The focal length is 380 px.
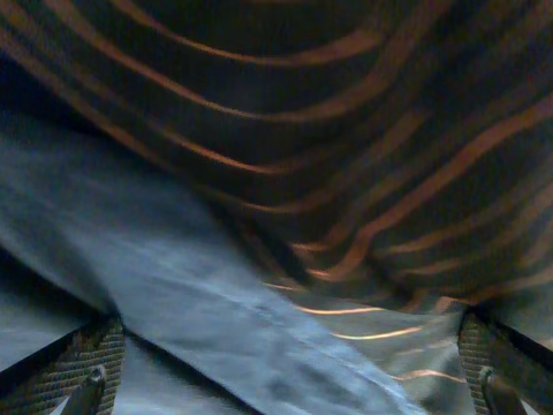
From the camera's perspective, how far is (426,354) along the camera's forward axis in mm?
95

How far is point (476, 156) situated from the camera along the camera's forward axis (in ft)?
0.209

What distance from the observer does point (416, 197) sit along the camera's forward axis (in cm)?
6.8

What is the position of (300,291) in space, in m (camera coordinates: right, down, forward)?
(0.005, 0.019, 0.084)

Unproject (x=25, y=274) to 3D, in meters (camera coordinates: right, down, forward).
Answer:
(-0.055, 0.015, 0.083)

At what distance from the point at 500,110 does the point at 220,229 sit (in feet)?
0.177

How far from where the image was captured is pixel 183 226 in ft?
0.245

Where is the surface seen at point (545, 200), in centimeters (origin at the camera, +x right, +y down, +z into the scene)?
(5.0, -0.1, 6.8)

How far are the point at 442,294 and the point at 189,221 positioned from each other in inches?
2.27

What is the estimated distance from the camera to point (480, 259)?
7.5 centimetres

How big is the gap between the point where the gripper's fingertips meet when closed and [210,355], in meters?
0.021

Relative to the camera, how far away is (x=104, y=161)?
6.7 cm

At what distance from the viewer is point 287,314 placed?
9.0 cm

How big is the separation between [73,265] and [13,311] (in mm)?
23

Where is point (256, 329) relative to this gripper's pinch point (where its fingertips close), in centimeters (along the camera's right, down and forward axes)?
(-0.8, -0.4, -0.2)

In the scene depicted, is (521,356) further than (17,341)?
No

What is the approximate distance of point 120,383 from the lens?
99 millimetres

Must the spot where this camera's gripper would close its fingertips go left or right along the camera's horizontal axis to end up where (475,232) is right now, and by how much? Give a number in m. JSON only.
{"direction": "right", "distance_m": 0.036}

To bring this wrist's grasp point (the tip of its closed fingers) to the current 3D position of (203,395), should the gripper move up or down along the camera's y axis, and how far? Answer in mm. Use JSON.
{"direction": "down", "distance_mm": 20}

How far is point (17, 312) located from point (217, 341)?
4.7cm

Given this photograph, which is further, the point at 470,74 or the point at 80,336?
the point at 80,336

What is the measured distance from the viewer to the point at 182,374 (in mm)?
106

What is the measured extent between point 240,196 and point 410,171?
31 mm

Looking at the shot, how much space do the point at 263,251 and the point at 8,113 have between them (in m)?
0.051

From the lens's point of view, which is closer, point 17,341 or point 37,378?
point 37,378
